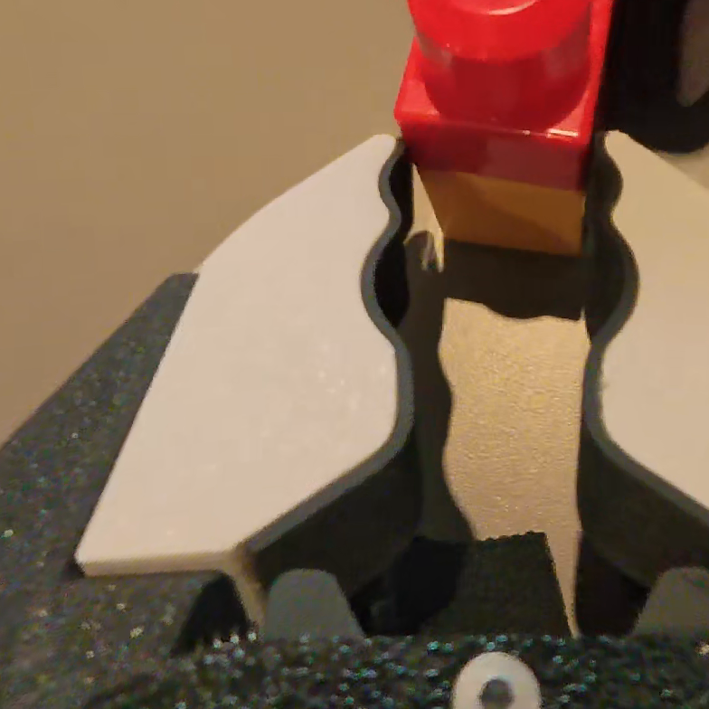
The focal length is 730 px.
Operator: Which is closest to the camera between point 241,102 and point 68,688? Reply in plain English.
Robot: Point 68,688 is nearer the lens.
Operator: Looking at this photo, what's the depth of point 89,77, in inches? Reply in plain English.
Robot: 7.7 in.
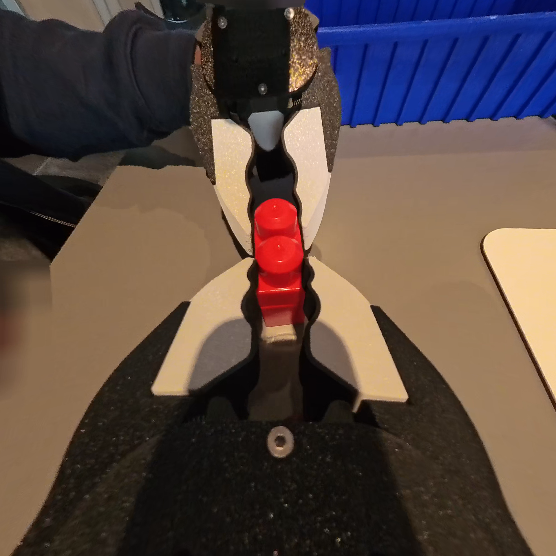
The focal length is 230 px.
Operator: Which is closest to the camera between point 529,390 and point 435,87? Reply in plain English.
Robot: Point 529,390 is nearer the lens.
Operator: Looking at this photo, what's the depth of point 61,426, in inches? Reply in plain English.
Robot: 6.2 in.
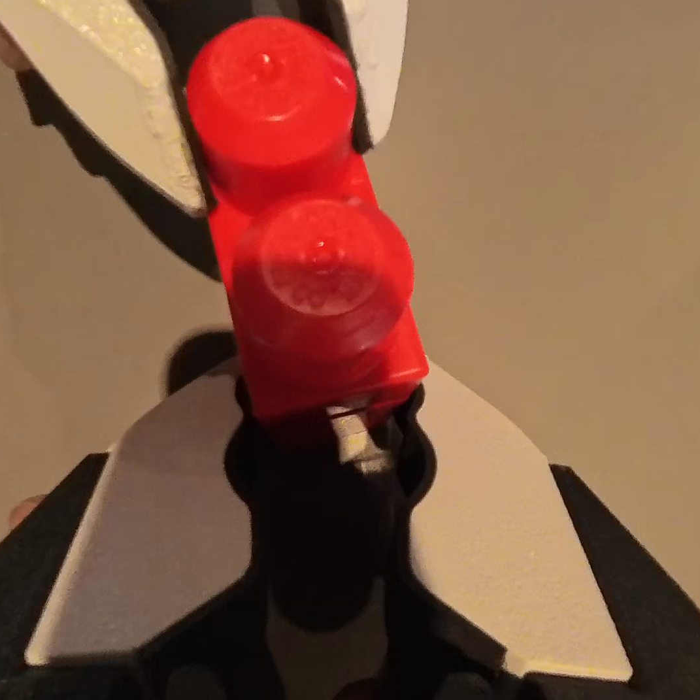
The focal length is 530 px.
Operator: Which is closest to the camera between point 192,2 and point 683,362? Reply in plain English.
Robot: Point 683,362 is nearer the lens.
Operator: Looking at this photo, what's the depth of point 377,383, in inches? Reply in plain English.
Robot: 3.3 in.
